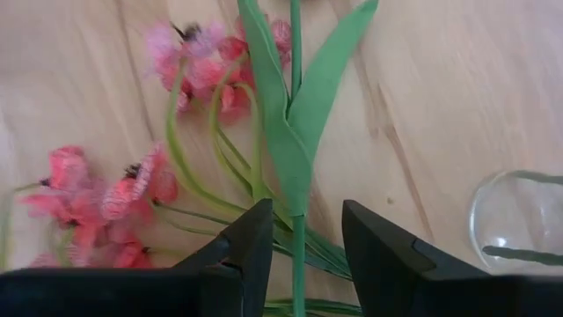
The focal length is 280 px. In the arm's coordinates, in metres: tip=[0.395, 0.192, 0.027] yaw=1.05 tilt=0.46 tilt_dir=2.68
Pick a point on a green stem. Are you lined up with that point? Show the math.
Green stem: at (297, 263)
Going straight down, the gripper lands at: (309, 207)
Gap right in the picture ≈ -0.004 m
Gap up in the picture ≈ -0.023 m
Picture right, in the arm's axes = (cos(yaw), sin(yaw)) = (cos(1.05), sin(1.05)) = (0.498, 0.867)
Picture up, in the arm's axes = (-sin(yaw), cos(yaw)) = (-0.867, 0.498)
Move = gap right * picture right + gap up * picture up = -0.004 * (0.498, 0.867) + (-0.023) * (-0.867, 0.498) = (0.018, -0.015) m
Goal = tip + move = (0.395, 0.192) + (0.018, -0.015) = (0.413, 0.177) m
Distance to move = sqrt(0.018^2 + (-0.015)^2) = 0.023 m
Lined up (within 0.02 m)? 0.023 >= 0.02, so no
